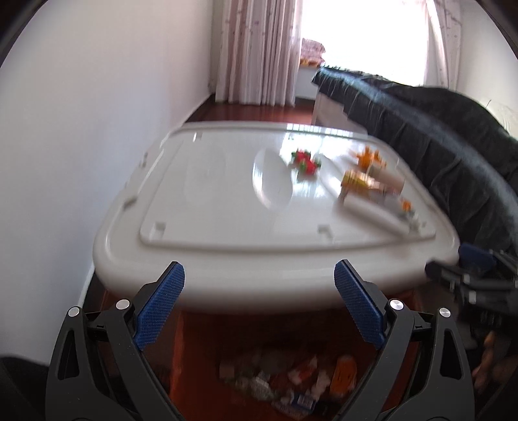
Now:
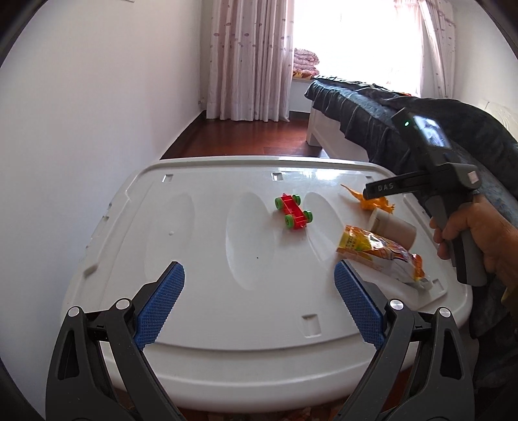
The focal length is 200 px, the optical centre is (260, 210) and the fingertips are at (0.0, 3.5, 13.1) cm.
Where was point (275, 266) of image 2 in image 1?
[294, 195]
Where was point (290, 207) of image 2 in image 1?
[303, 158]
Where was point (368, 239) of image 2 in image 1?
[365, 179]
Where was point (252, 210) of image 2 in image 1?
[273, 160]
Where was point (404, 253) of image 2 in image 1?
[394, 191]
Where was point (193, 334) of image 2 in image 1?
[229, 238]
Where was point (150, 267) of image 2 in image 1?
[189, 198]
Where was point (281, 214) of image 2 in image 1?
[296, 162]
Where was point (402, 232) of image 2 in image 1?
[392, 180]
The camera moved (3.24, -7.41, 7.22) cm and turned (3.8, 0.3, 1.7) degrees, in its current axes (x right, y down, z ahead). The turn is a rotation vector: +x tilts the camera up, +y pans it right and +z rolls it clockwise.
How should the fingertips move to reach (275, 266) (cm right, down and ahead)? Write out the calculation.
Same point in image 1: (294, 195)
Lens distortion: small
With the camera's turn undone = (294, 195) rotated by (-3.8, -0.3, -1.7) degrees = (293, 207)
Shift in y = 207 - 266 = -59 px
Pixels from centre = 207 - 210 = -3 px
Depth = (focal length * move down - pixels from centre * move ahead) / shift = (200 * (-7.41) - (-3) * 7.22) / (-59) = (-1482 - (-21.66)) / (-59) = -1460.34 / (-59) = 24.8 cm
Right of the camera ≈ 1.9 cm
Down from the camera ≈ 7.1 cm
From the fingertips = (right, down, depth) - fingertips = (1.9, 7.1, 24.8) - (0.0, 3.5, 13.1) = (1.9, 3.6, 11.7) cm
Between the fingers? no
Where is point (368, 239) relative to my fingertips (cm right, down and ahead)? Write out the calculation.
Same point in image 1: (365, 179)
Lens distortion: too large to triangulate
Depth ≈ 22.9 cm
Right of the camera ≈ 14.0 cm
Down from the camera ≈ 3.8 cm
From the fingertips = (right, down, depth) - fingertips = (14.0, 3.8, 22.9) - (0.0, 3.5, 13.1) = (14.0, 0.3, 9.8) cm
Between the fingers? no
